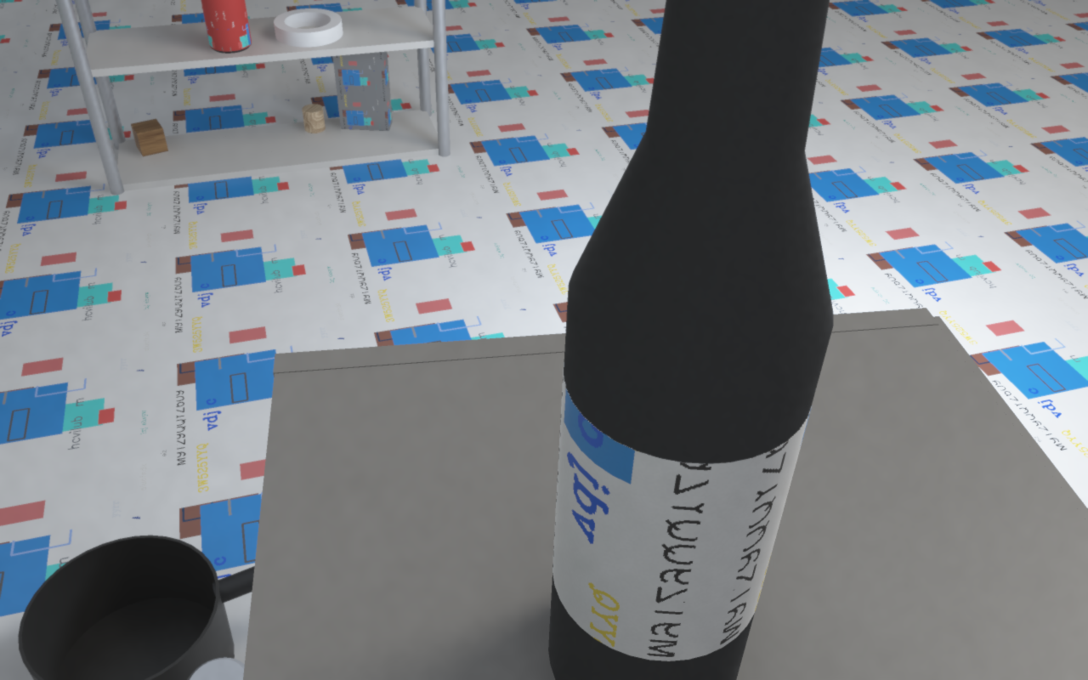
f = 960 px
How far is the pot at pixel [130, 614] from me, looking through this camera? I need it in centimetres. A rough figure will do.
Answer:
97 cm
Tell me the distance between the surface at [839, 671] and the pot at pixel [130, 614]. I need it in centimetres. A rough figure will do.
Answer:
86 cm
what depth is the surface at [560, 619] at
I need it in centimetres. A rough figure will do.
Answer:
28 cm
how far between the surface at [317, 310] and the surface at [639, 99]
I need it in centimetres. A rough figure will do.
Answer:
90 cm
Compute the depth of the surface at [317, 310] in camera coordinates. I need it in centimetres. A rough figure will do.
Answer:
138 cm
The surface at [50, 7] vs the surface at [99, 580], which is nearer the lens?
Answer:
the surface at [99, 580]
I want to know how far the surface at [560, 619] is from the surface at [637, 281]. I need it in centimetres. A rough figure will do.
Answer:
12 cm
In three-dimensional space, how far apart are the surface at [99, 580] and the surface at [50, 7]? I need it in centimetres. A rough figure will do.
Answer:
182 cm
